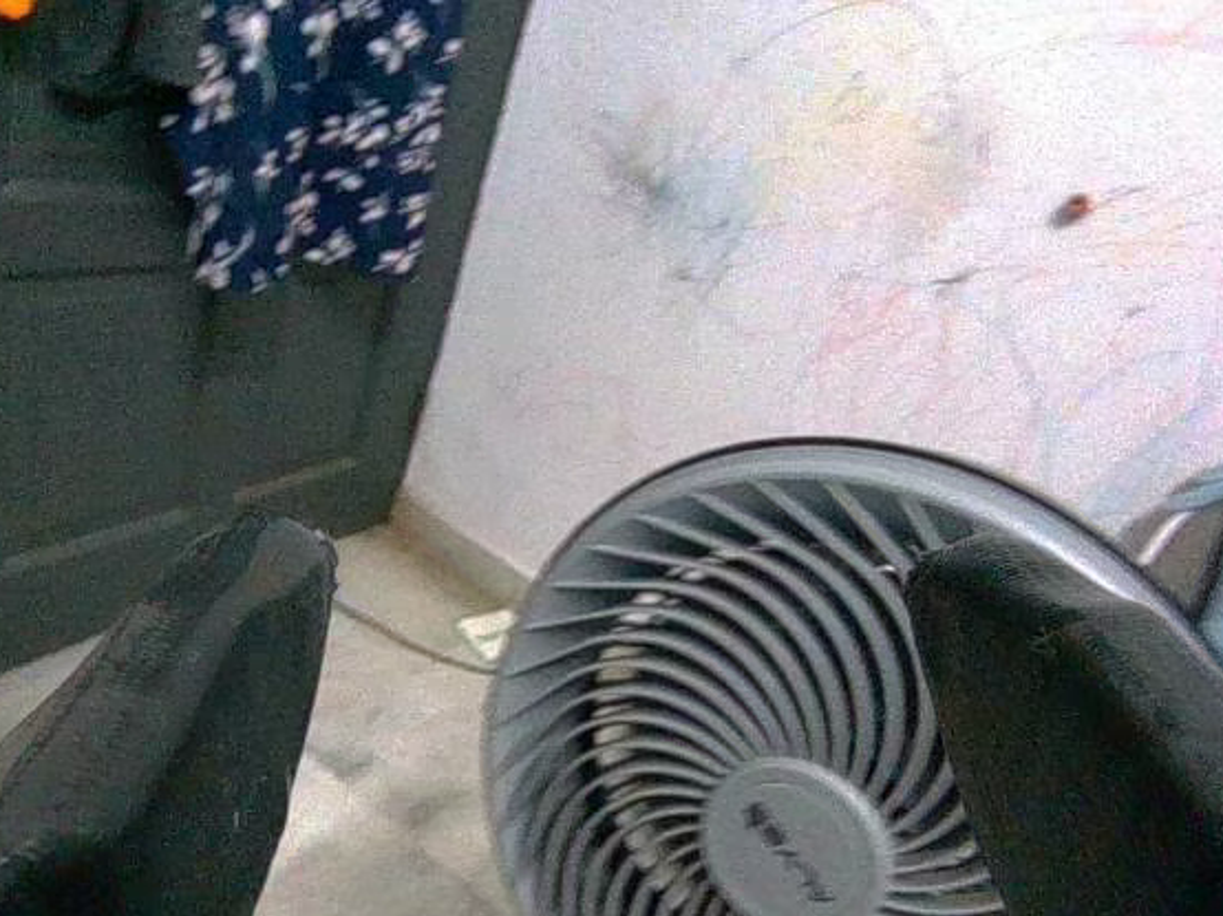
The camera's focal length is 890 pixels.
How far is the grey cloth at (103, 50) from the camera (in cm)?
73.9
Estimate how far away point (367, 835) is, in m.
0.980
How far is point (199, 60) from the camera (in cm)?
77.5
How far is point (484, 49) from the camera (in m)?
1.122
